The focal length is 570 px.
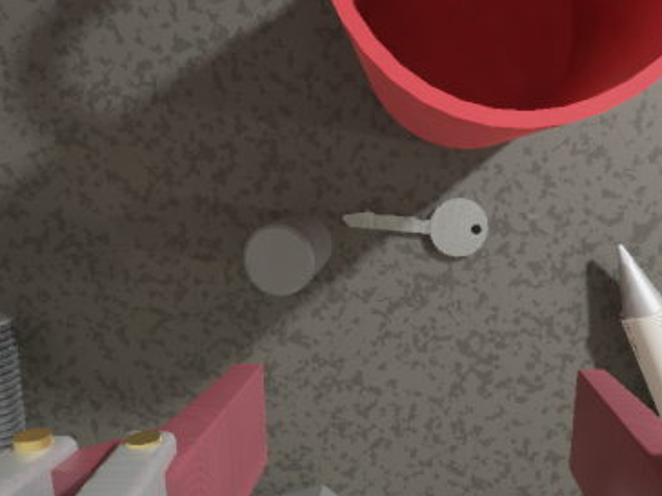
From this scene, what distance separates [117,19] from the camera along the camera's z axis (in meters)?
0.224

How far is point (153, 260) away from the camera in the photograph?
0.770 ft

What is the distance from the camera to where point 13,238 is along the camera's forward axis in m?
0.241

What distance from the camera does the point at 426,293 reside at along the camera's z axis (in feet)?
0.726

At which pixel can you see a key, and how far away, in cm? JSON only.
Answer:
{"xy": [441, 226], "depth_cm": 21.4}

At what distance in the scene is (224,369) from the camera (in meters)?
0.237

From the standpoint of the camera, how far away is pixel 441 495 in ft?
0.760

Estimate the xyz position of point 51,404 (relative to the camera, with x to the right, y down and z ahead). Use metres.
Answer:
(-0.115, 0.067, 0.249)

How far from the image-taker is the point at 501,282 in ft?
0.711

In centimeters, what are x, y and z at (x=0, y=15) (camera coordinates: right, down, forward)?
(-11.4, -8.0, 23.0)

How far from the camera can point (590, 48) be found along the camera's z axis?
0.571ft

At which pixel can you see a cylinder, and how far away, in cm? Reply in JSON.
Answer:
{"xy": [286, 253], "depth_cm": 18.2}
